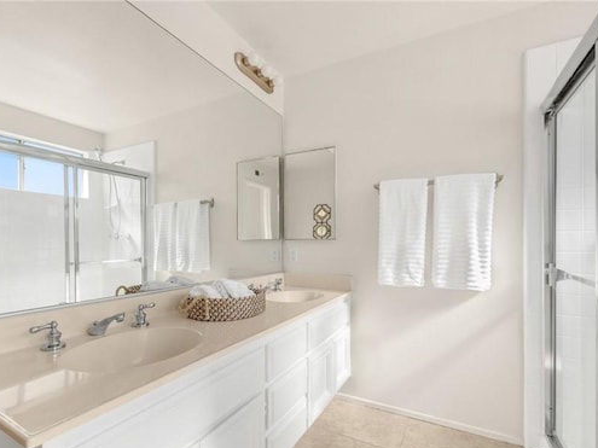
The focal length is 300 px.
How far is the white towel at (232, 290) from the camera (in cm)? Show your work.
Opposite edges: (216, 286), (253, 292)
True size: about 17.7 cm
Size in the image = sqrt((253 - 216)^2 + (292 - 286)^2) = 37 px
Depth = focal length * true size / size in the image = 300 * 17.7 / 37 = 143.5 cm
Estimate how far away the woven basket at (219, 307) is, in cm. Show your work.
Opposite edges: (183, 311), (266, 301)
True size: about 35.5 cm
Size in the image = sqrt((266 - 183)^2 + (311 - 301)^2) = 84 px
Depth = focal length * true size / size in the image = 300 * 35.5 / 84 = 126.8 cm
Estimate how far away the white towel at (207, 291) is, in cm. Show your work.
Opposite edges: (188, 293), (221, 293)
True size: about 14.3 cm
Size in the image = 221 - 188 = 33 px
Depth = focal length * true size / size in the image = 300 * 14.3 / 33 = 130.0 cm
